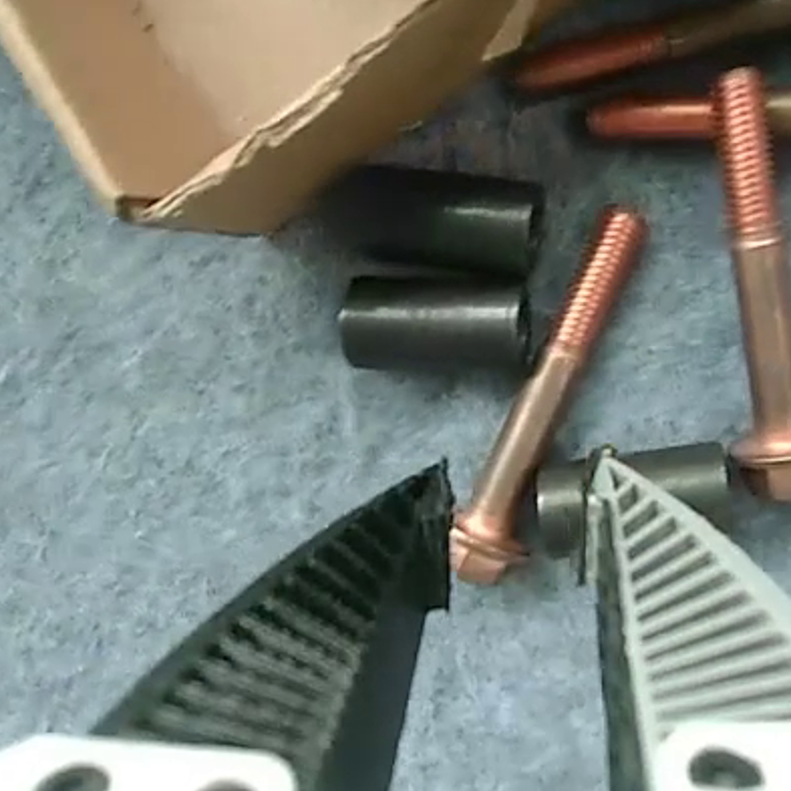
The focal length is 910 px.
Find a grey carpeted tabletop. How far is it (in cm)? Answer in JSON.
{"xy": [43, 387], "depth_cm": 20.1}
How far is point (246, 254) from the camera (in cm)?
19.1
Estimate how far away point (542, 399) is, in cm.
17.0
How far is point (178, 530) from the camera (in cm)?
19.5
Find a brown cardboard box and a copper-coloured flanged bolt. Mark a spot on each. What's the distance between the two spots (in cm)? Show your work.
Brown cardboard box: pixel (164, 47), depth ≈ 19.1 cm
Copper-coloured flanged bolt: pixel (556, 365), depth ≈ 16.9 cm
Gap in the image plane ≈ 10.4 cm
Depth gap = 19.1 − 16.9 = 2.2 cm
Total distance = √(gap in the image plane² + depth gap²) = √(10.4² + 2.2²) = 10.6 cm
